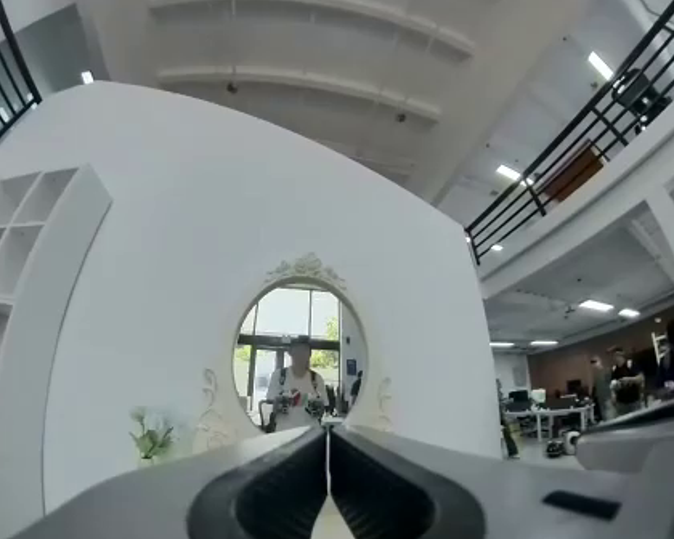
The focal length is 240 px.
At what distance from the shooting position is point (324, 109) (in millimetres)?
4075

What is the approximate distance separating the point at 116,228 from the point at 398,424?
4.508ft

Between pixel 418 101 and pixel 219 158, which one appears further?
pixel 418 101

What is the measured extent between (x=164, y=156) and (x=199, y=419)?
1.293m

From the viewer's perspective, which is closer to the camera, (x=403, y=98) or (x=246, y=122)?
(x=246, y=122)

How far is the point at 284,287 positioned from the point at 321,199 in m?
0.501

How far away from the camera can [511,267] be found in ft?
8.745

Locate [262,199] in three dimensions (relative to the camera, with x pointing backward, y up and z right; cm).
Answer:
(-106.4, 32.3, -33.4)

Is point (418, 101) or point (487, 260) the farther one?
point (418, 101)

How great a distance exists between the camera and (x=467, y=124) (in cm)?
369.1

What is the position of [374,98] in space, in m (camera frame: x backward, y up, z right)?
(-3.898, 3.031, 0.679)

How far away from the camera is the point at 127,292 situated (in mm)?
704

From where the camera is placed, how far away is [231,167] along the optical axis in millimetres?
1136

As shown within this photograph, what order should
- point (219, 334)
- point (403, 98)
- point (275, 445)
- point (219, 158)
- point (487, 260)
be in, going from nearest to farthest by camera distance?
1. point (275, 445)
2. point (219, 334)
3. point (219, 158)
4. point (487, 260)
5. point (403, 98)

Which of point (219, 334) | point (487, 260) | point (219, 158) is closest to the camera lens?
point (219, 334)

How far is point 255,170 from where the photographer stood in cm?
116.0

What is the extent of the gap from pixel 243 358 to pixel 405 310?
2.122 feet

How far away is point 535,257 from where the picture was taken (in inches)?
94.26

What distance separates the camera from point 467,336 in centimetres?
100.4

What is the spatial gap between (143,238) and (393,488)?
113.1 cm

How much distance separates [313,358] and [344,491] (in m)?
0.750

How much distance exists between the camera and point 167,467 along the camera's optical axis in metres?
0.051

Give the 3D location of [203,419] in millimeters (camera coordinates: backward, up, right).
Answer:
(-572, -440, -401)
